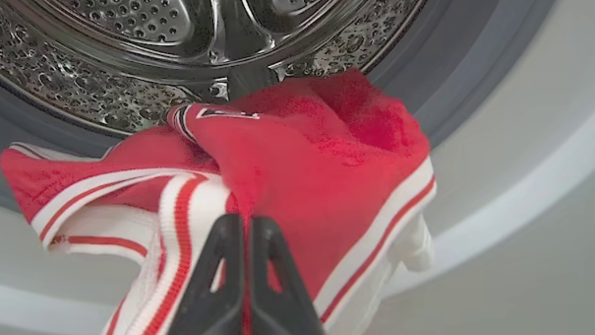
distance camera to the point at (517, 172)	27.2 cm
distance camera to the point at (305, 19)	55.6 cm
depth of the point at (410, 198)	16.4 cm
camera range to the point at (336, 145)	15.7 cm
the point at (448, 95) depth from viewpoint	23.2 cm
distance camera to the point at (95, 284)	28.0 cm
